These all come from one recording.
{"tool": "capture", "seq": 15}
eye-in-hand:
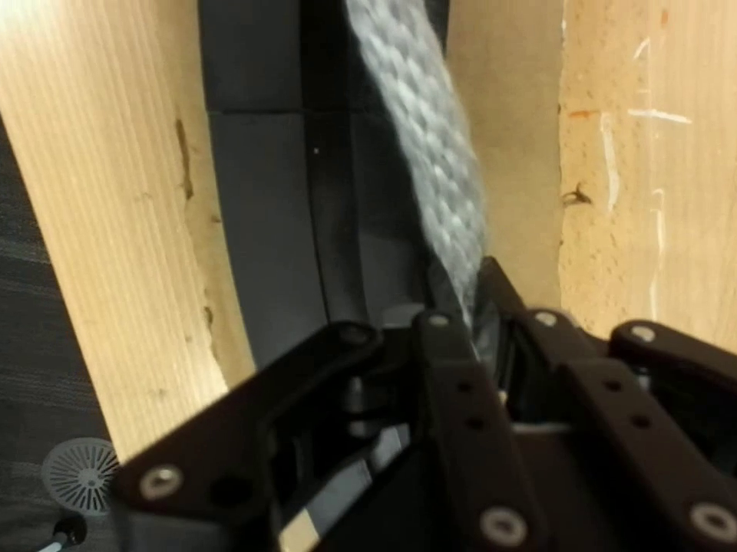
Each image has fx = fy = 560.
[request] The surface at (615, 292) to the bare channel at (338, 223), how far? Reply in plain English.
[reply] Straight-line distance, the surface at (615, 292) to the bare channel at (338, 223): 15.8 cm.
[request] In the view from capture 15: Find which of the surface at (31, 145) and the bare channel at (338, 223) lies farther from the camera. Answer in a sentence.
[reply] Between the surface at (31, 145) and the bare channel at (338, 223), the object deeper in the scene is the surface at (31, 145).
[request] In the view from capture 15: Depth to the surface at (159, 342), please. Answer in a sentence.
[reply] The surface at (159, 342) lies at roughly 25.4 cm from the camera.
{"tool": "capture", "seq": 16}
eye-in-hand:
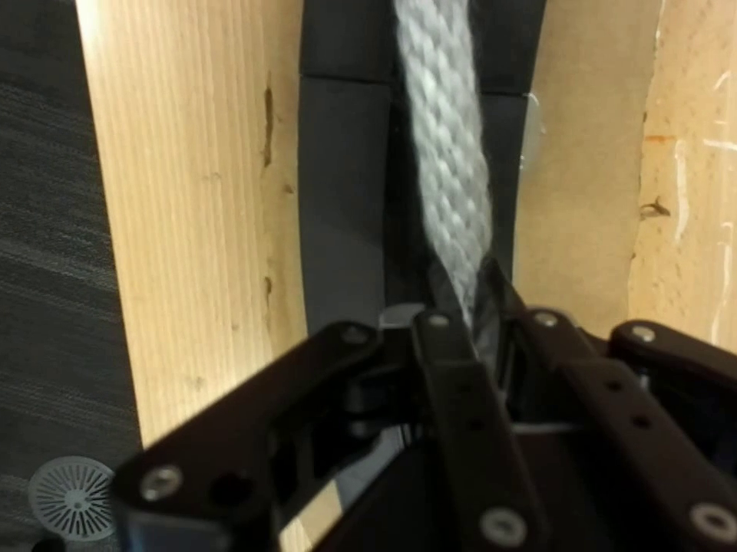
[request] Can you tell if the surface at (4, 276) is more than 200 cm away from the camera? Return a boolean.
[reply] false
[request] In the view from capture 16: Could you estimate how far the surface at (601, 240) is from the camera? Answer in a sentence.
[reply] As far as I can tell, the surface at (601, 240) is 18.4 cm from the camera.
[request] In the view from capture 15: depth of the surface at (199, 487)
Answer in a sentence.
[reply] From the lens, the surface at (199, 487) is about 8.2 cm away.
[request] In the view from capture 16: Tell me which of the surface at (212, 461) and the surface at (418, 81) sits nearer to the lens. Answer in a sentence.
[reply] Of the surface at (418, 81) and the surface at (212, 461), the one nearer the lens is the surface at (212, 461).
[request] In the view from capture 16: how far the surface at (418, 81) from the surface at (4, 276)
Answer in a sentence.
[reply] The actual distance between the surface at (418, 81) and the surface at (4, 276) is close to 127.2 cm.
